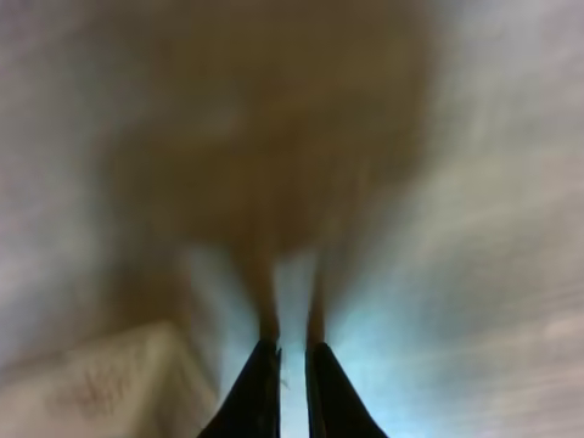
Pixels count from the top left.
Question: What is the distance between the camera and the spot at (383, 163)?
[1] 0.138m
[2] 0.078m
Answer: 2

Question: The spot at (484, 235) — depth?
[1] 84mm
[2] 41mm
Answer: 1

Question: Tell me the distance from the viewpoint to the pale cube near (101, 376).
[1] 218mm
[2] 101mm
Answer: 2

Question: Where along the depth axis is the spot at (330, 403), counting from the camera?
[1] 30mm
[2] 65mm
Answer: 2

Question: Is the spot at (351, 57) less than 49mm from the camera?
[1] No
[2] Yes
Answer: 1

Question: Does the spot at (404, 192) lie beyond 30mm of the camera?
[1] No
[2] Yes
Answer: 2

